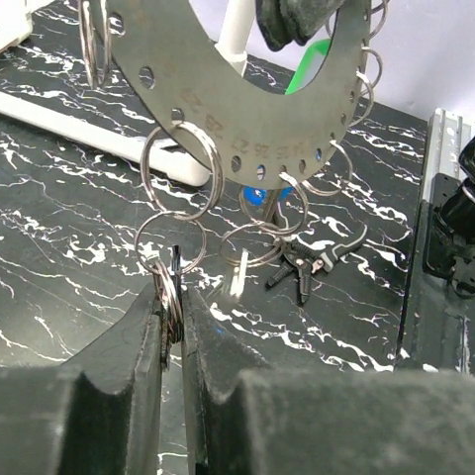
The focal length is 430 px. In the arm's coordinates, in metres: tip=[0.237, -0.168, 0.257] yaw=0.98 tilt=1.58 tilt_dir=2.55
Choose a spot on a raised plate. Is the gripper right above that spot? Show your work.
Raised plate: at (232, 110)
Spot straight below the gripper: (171, 292)
Offset right in the image ≈ 0.006 m
Offset up in the image ≈ 0.011 m
Image right, in the arm's axes = (cos(yaw), sin(yaw)) = (cos(0.98), sin(0.98)) = (0.557, 0.830)
Image up, in the arm's axes = (-sin(yaw), cos(yaw)) = (-0.830, 0.557)
Move = offset right × image right + offset up × image up = 0.006 × (0.557, 0.830) + 0.011 × (-0.830, 0.557) = (-0.006, 0.011) m
New position = tip + move = (0.237, -0.168) + (-0.006, 0.011) = (0.231, -0.157) m
Length of the move = √((-0.006)² + 0.011²) = 0.013 m
Lined up (within 0.02 m)? 0.013 < 0.02, so yes
